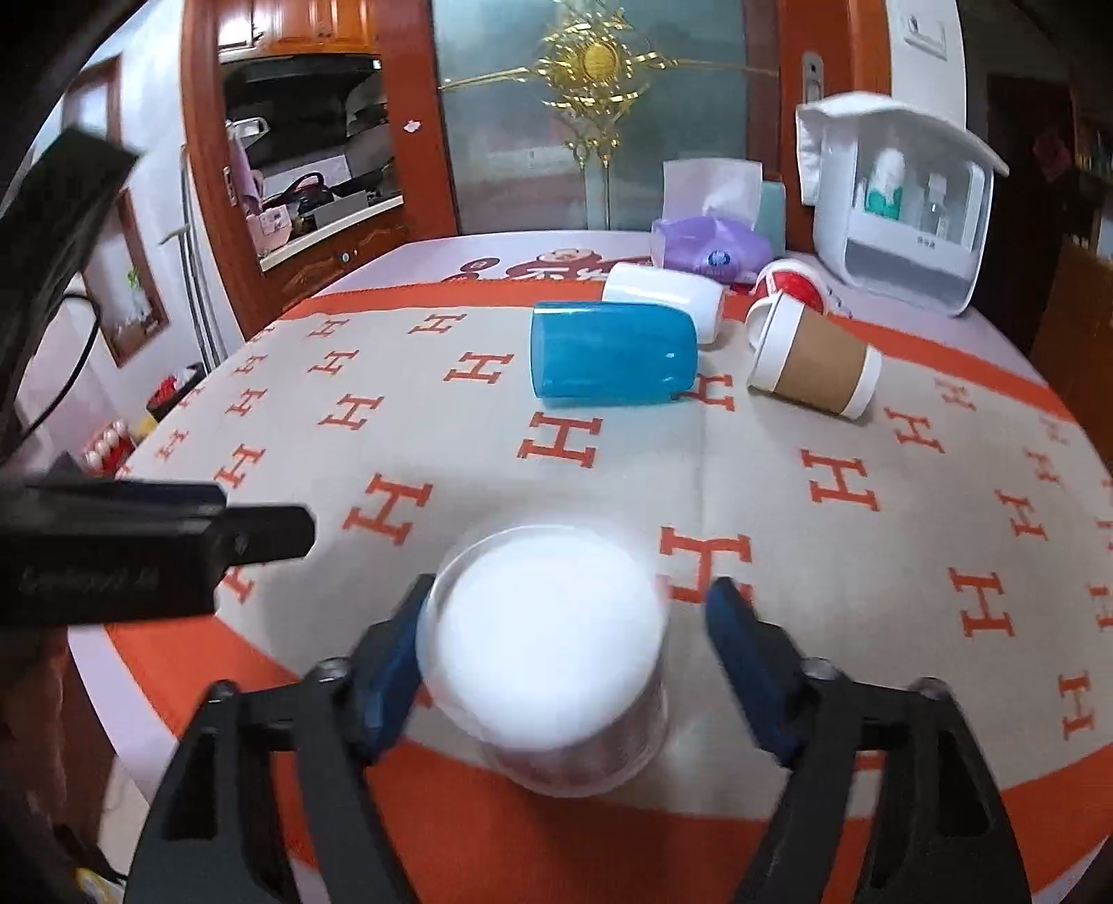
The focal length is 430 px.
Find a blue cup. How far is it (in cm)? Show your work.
Pixel: (612, 352)
Endpoints: (531, 353), (696, 353)
Apparent size = 696 - 531 = 165 px
Actual size ≈ 10.6 cm
Distance from the camera = focal length · actual size / apparent size = 430 · 10.6 / 165 = 27.6 cm
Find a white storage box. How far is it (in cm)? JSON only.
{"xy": [883, 255], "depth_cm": 42.3}
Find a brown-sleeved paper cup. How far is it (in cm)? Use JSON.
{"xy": [805, 359], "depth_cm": 24.3}
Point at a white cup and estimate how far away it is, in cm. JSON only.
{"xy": [689, 293], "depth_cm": 30.9}
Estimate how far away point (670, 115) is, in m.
0.526
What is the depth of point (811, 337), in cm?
23.9
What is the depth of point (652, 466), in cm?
24.5
